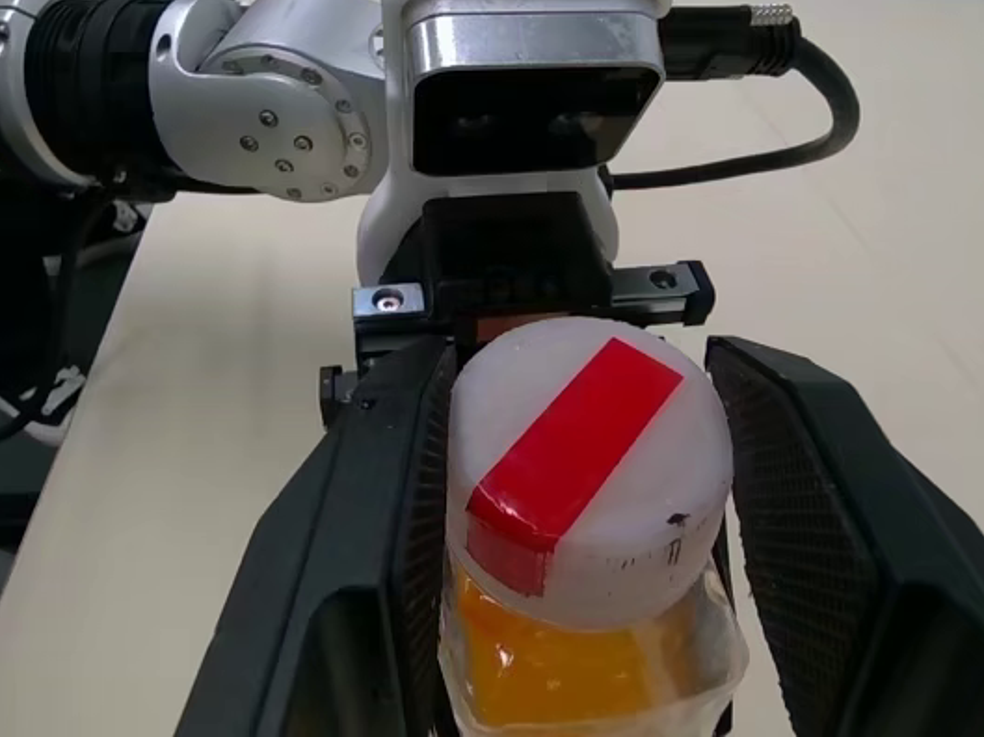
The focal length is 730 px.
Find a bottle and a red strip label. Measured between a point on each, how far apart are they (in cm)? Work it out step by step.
Bottle: at (588, 624), depth ≈ 8.7 cm
Red strip label: at (540, 486), depth ≈ 8.3 cm
Difference across the image ≈ 1.9 cm
Depth difference = 8.7 − 8.3 = 0.4 cm
Distance = √(difference across the image² + depth difference²) = √(1.9² + 0.4²) = 1.9 cm
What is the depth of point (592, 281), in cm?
14.6
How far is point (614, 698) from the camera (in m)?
0.094
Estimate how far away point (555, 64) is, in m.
0.108
